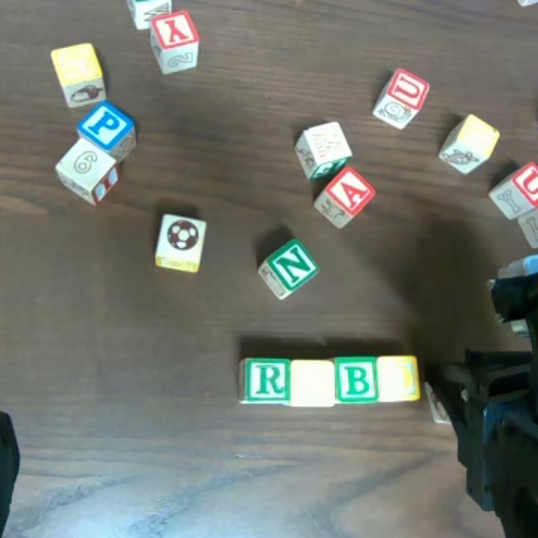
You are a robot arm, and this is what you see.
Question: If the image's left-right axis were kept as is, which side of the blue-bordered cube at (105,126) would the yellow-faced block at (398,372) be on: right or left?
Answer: right

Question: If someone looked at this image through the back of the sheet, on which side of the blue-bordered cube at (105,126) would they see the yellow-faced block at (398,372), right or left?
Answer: left

